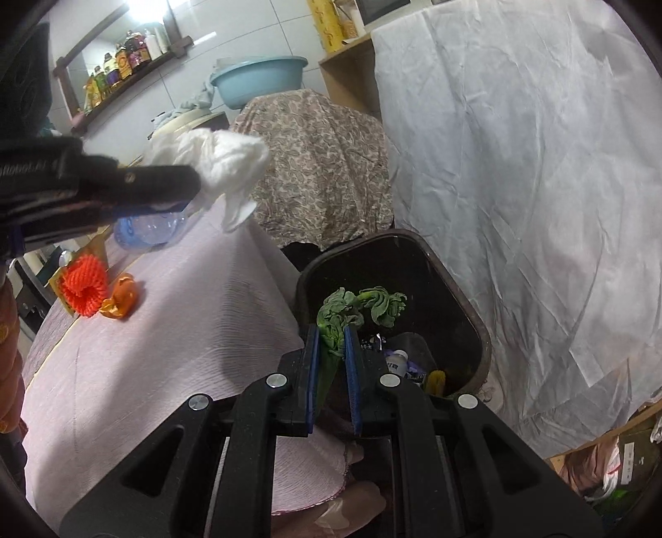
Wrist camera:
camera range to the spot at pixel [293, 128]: 0.66 meters
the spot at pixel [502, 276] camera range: 0.33 meters
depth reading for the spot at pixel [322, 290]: 0.44 meters
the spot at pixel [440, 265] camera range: 0.33 meters
